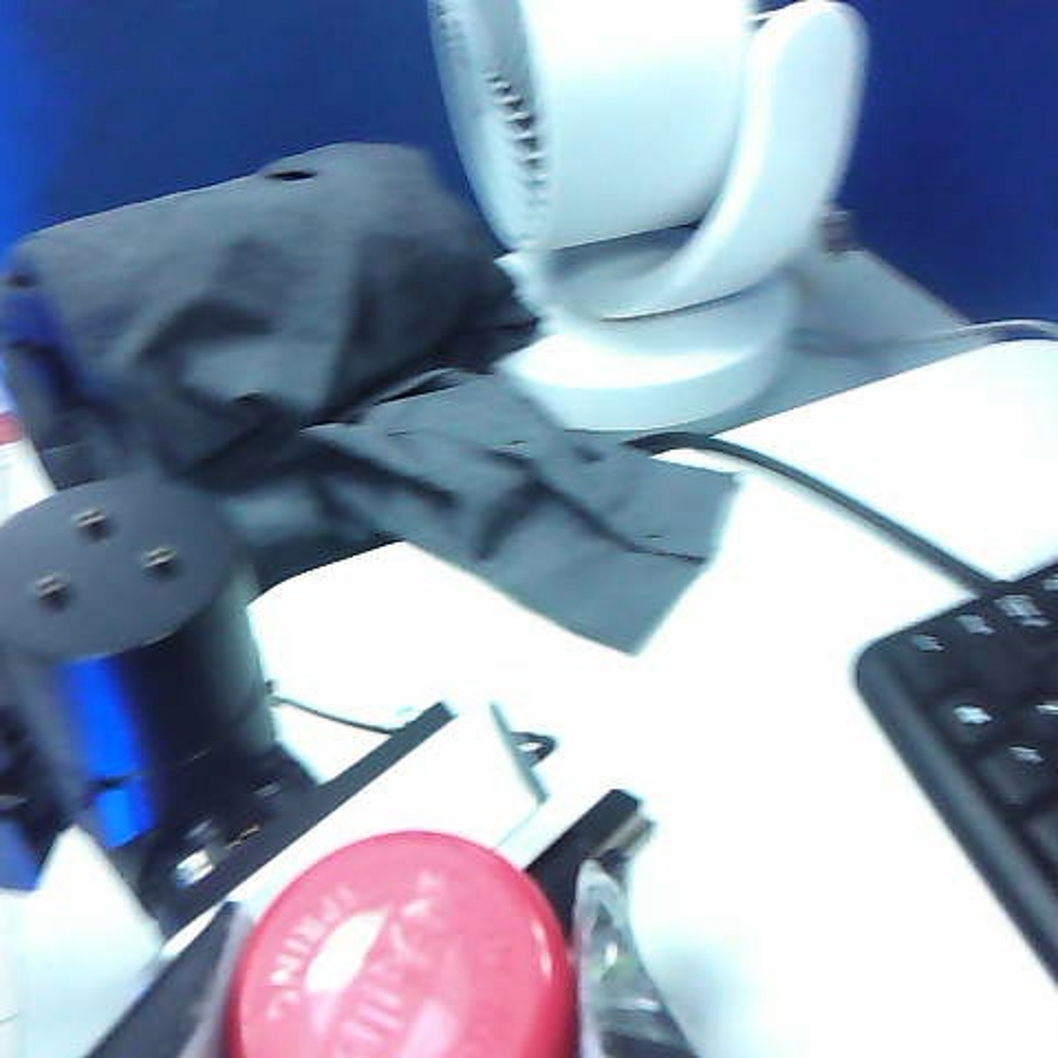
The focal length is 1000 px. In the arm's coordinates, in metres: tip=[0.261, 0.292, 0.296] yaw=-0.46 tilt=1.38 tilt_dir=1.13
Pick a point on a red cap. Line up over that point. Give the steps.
Red cap: pixel (402, 937)
Going straight down, the gripper lands at: (413, 916)
Offset right in the image ≈ 0.000 m
Offset up in the image ≈ -0.002 m
Image right, in the arm's axes = (cos(yaw), sin(yaw)) = (cos(-0.46), sin(-0.46)) = (0.896, -0.444)
Image up, in the arm's axes = (-sin(yaw), cos(yaw)) = (0.444, 0.896)
Move = offset right · image right + offset up · image up = 0.000 · (0.896, -0.444) + (-0.002) · (0.444, 0.896) = (-0.001, -0.002) m
New position = tip + move = (0.261, 0.292) + (-0.001, -0.002) = (0.260, 0.290) m
Distance to move = √((-0.001)² + (-0.002)²) = 0.002 m
Lined up already (within 0.02 m)? 0.002 < 0.02, so yes
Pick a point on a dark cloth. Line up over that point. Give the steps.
Dark cloth: pixel (276, 309)
Going straight down, the gripper lands at: (413, 916)
Offset right in the image ≈ -0.115 m
Offset up in the image ≈ 0.353 m
Image right, in the arm's axes = (cos(yaw), sin(yaw)) = (cos(-0.46), sin(-0.46)) = (0.896, -0.444)
Image up, in the arm's axes = (-sin(yaw), cos(yaw)) = (0.444, 0.896)
Move = offset right · image right + offset up · image up = -0.115 · (0.896, -0.444) + 0.353 · (0.444, 0.896) = (0.054, 0.367) m
New position = tip + move = (0.261, 0.292) + (0.054, 0.367) = (0.315, 0.659) m
Distance to move = √(0.054² + 0.367²) = 0.371 m
Lined up already (within 0.02 m)? 0.371 ≥ 0.02, so no
